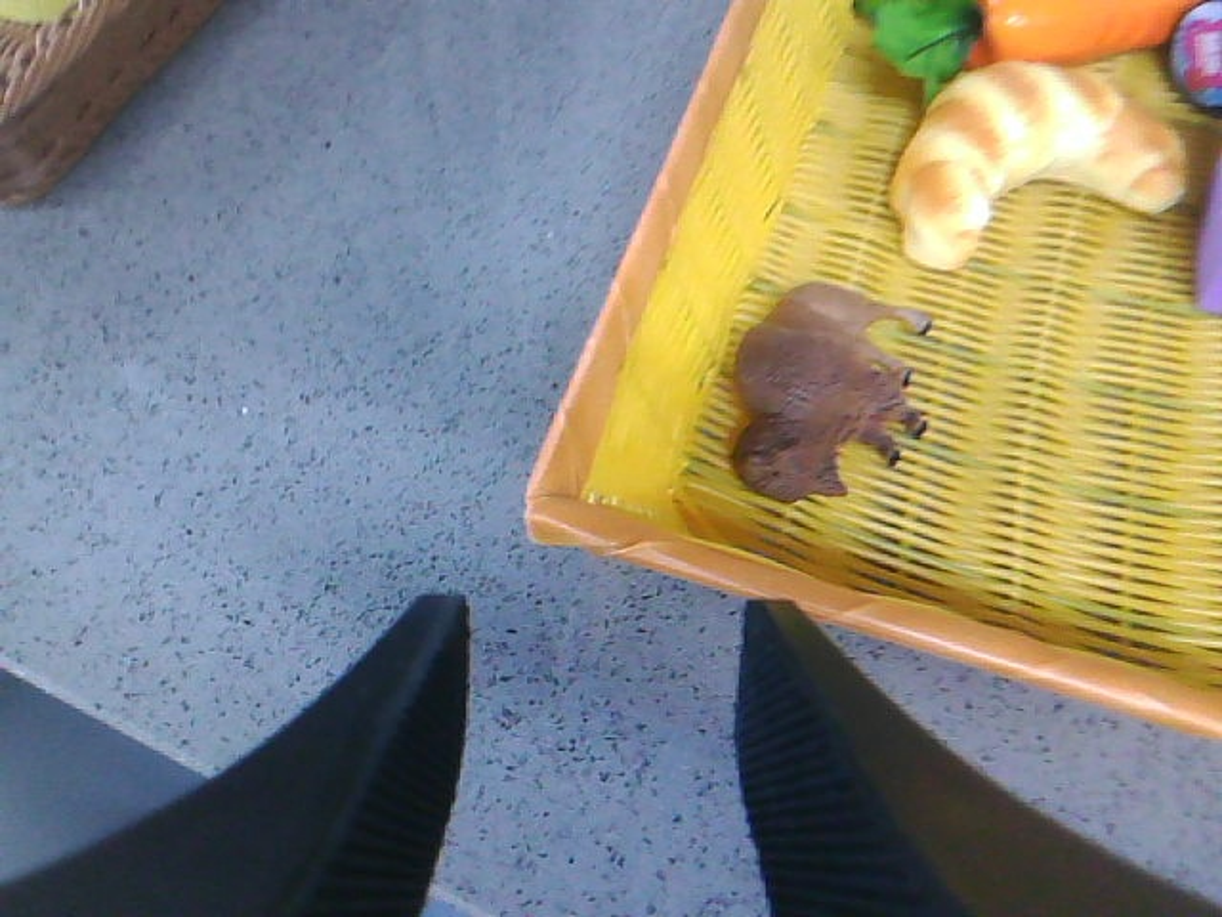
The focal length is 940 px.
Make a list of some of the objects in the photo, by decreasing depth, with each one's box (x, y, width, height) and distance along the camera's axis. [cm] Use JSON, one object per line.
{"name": "brown wicker basket", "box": [0, 0, 221, 204], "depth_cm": 35.3}
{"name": "toy croissant", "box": [890, 61, 296, 208], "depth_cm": 34.5}
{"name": "purple object", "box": [1195, 159, 27, 156], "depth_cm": 34.4}
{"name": "yellow woven tray", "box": [527, 0, 695, 736], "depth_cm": 30.4}
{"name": "brown animal figurine", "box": [733, 283, 199, 219], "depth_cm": 29.1}

